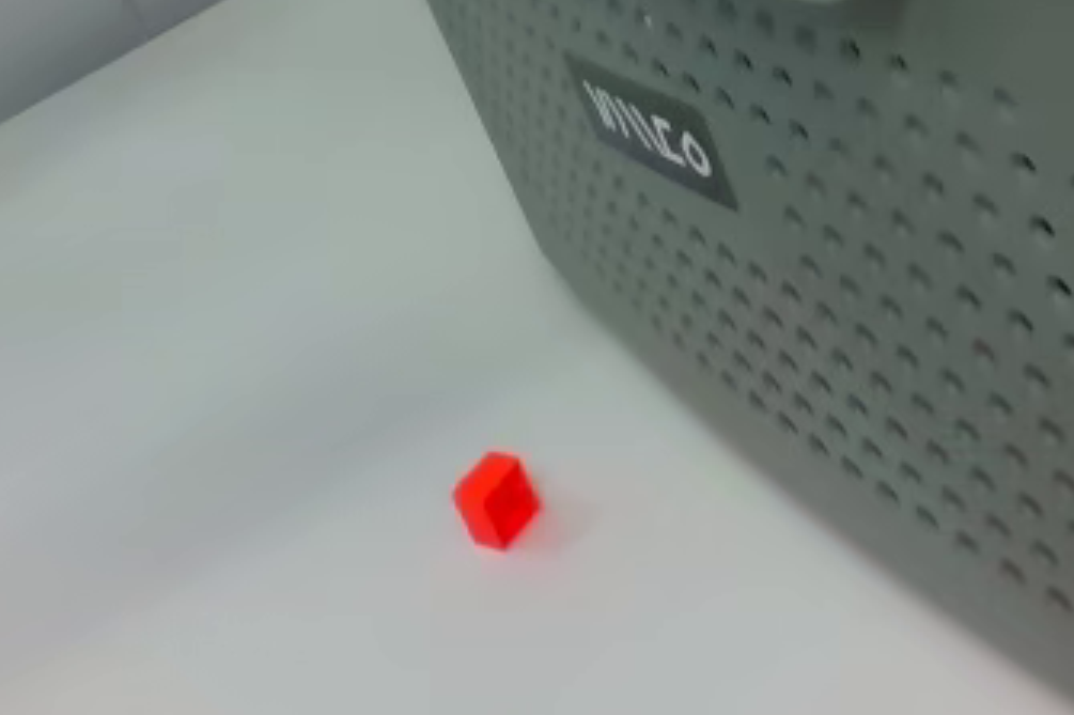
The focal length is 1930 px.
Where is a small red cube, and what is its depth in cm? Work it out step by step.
Location: (495, 501)
Opposite edges: (469, 472), (524, 527)
Size in pixels = √((524 - 469)² + (527 - 472)²) = 78 px
Real size ≈ 1.8 cm
Depth = focal length · real size / size in pixels = 1930 · 1.8 / 78 = 44.5 cm
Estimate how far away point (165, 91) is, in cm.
71.5
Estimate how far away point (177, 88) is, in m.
0.712
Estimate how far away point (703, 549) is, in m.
0.396
